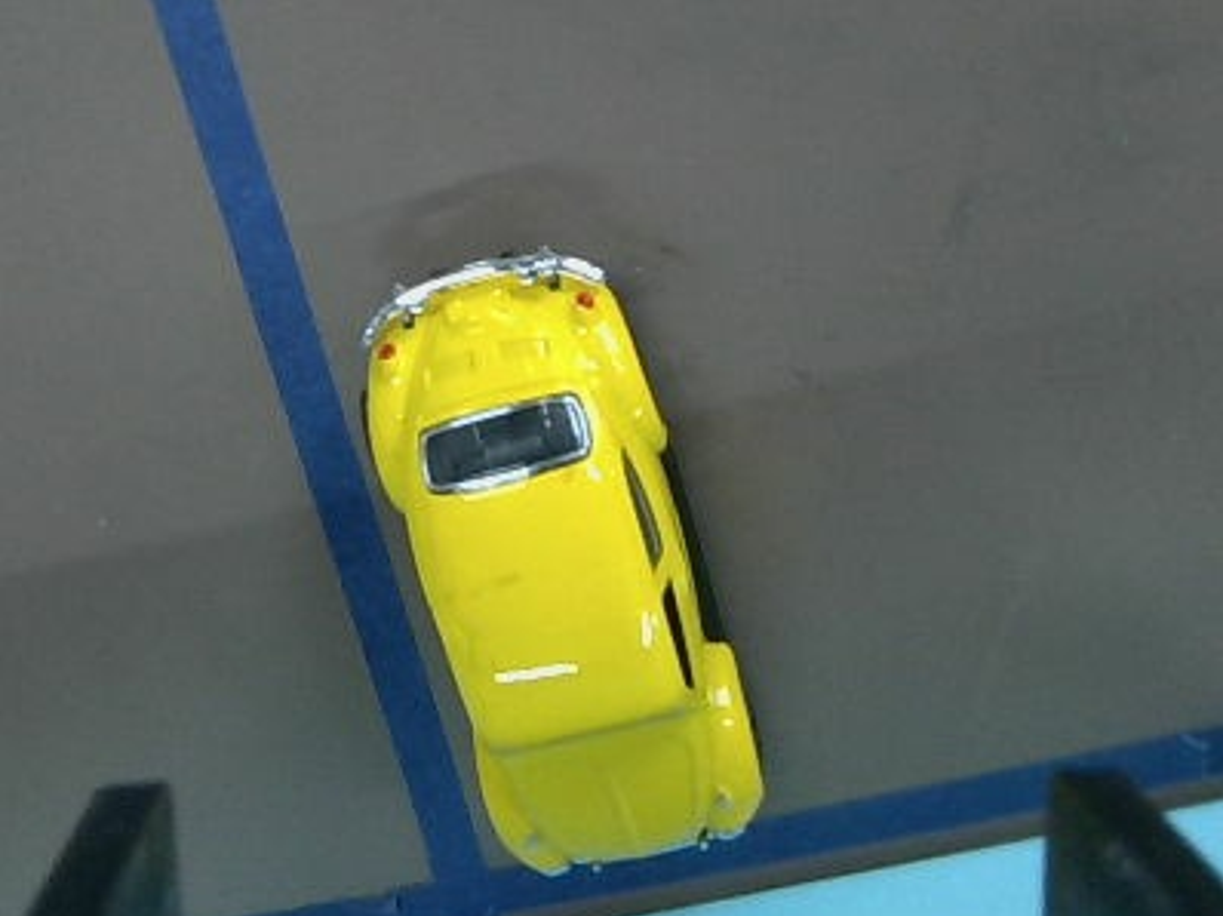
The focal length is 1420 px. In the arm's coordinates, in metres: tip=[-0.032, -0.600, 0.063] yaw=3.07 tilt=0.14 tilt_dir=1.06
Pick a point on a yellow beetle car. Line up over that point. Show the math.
Yellow beetle car: pixel (511, 416)
Where the gripper would land: (598, 619)
Error right in the image ≈ -0.013 m
Error up in the image ≈ 0.028 m
Image right, in the arm's axes = (cos(yaw), sin(yaw)) = (cos(3.07), sin(3.07)) = (-0.997, 0.072)
Image up, in the arm's axes = (-sin(yaw), cos(yaw)) = (-0.072, -0.997)
Move = error right * image right + error up * image up = -0.013 * (-0.997, 0.072) + 0.028 * (-0.072, -0.997) = (0.011, -0.029) m
Goal = tip + move = (-0.032, -0.600) + (0.011, -0.029) = (-0.021, -0.629) m
Length of the move = sqrt(0.011^2 + (-0.029)^2) = 0.031 m
Lined up before the move (within 0.02 m)? 0.031 >= 0.02, so no
